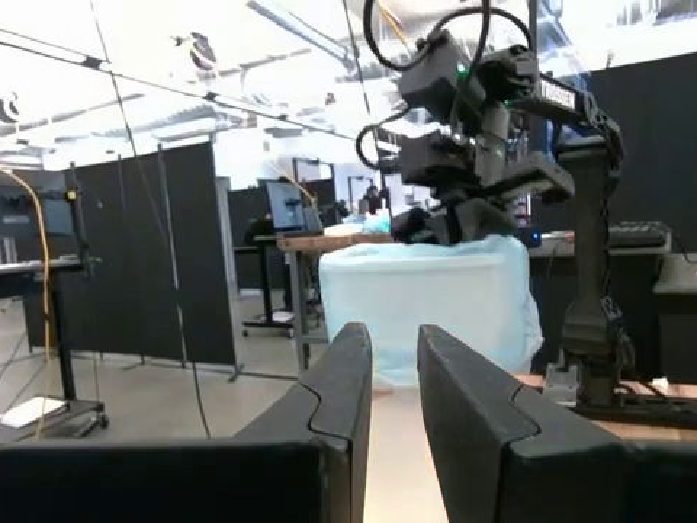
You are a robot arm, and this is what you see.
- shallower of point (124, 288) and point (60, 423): point (60, 423)
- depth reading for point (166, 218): 3.5 m
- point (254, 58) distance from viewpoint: 5.1 m
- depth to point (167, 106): 4.9 m
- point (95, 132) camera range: 4.7 m
